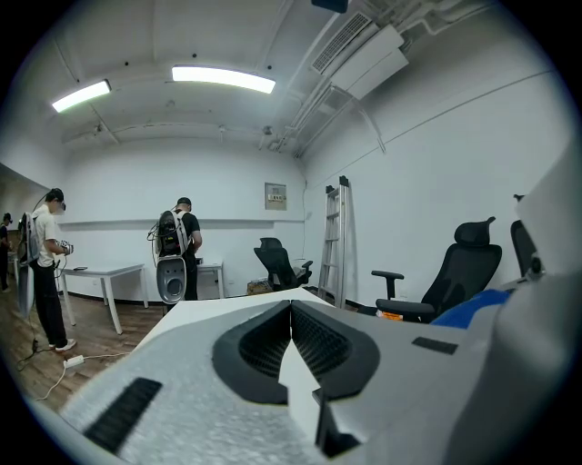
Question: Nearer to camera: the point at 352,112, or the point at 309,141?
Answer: the point at 352,112

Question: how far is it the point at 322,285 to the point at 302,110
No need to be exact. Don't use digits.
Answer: two hundred ninety-one centimetres

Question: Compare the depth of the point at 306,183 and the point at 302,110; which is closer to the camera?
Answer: the point at 302,110

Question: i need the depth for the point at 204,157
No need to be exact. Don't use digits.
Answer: two hundred seventeen centimetres

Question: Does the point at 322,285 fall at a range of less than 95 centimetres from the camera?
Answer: nope

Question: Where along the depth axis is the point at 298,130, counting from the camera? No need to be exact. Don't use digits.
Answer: two hundred thirty-three centimetres

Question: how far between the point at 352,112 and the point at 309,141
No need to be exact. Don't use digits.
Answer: one hundred three centimetres

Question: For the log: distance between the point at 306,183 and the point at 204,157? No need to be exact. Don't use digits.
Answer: two hundred nineteen centimetres

